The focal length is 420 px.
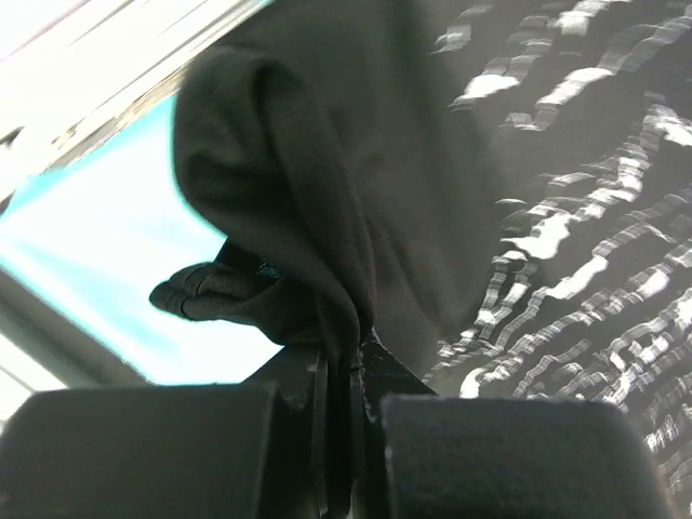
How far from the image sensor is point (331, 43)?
0.234 m

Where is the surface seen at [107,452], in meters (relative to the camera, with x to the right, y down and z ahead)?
(-0.018, 0.014, 0.031)

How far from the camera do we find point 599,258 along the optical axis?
342 mm

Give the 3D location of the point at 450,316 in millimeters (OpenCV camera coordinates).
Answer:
(78, 40, 321)

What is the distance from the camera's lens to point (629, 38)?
28.6 centimetres

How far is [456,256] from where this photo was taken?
30.5 centimetres

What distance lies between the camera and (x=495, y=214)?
0.305 meters

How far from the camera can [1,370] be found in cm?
25.0

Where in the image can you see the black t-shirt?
(324,194)

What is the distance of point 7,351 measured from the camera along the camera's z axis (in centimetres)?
25.1

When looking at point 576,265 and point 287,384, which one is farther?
point 576,265

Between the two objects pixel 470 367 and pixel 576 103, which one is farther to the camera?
pixel 470 367

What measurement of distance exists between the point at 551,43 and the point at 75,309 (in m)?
0.344

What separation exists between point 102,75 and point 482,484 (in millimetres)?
265

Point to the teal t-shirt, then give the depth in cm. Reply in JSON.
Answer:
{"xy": [98, 270], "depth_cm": 24.4}

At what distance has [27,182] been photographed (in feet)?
0.742

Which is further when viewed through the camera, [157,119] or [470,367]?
[470,367]

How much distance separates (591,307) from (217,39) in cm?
34.7

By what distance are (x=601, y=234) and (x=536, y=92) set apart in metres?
0.129
